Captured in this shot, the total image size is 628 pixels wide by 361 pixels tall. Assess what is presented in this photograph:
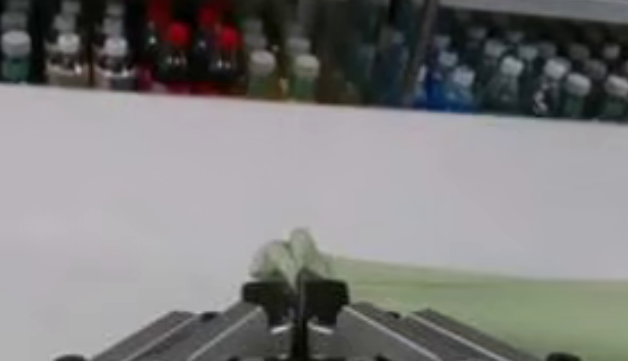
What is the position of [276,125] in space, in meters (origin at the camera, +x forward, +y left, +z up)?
(0.521, 0.027, 0.039)

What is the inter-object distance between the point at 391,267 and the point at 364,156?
0.407ft

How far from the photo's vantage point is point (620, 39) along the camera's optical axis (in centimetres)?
147.3

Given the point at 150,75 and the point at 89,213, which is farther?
the point at 150,75

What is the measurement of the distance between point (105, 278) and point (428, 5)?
2.437 ft

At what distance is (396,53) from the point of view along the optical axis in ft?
3.448

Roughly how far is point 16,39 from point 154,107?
23.69 inches

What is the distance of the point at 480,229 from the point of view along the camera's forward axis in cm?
47.2

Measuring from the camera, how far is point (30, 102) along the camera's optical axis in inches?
18.74

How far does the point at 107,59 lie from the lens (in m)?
1.037

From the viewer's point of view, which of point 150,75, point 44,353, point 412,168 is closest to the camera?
point 44,353

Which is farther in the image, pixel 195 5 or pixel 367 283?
pixel 195 5

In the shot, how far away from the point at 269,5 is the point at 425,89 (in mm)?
299

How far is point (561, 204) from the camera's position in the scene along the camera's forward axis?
0.518m

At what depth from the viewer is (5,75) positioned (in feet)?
3.341

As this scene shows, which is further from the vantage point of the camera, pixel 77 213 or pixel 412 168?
pixel 412 168

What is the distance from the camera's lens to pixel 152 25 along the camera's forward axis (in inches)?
42.09

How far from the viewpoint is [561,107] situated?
131.1cm

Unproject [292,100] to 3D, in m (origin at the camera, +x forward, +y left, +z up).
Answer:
(1.161, 0.036, 0.126)

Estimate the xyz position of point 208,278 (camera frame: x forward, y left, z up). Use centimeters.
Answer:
(38.2, 5.4, -4.9)

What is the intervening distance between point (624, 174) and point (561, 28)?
38.00 inches

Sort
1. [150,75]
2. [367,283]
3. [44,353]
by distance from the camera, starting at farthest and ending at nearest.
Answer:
[150,75] > [367,283] > [44,353]

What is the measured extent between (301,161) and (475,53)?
884 millimetres
